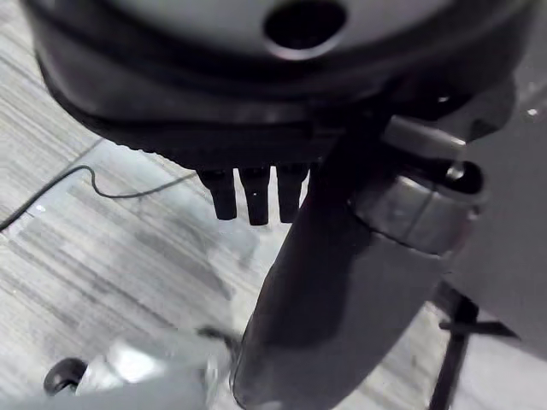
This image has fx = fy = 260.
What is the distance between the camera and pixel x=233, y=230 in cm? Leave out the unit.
64.4
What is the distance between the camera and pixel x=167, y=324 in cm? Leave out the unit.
54.9
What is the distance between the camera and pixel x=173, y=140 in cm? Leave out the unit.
7.4
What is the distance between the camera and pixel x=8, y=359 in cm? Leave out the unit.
46.0
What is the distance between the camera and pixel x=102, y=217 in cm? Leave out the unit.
56.9
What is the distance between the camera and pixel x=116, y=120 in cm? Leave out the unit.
6.7
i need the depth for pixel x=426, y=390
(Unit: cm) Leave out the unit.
67.2
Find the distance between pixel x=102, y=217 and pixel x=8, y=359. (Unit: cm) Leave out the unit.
29.7
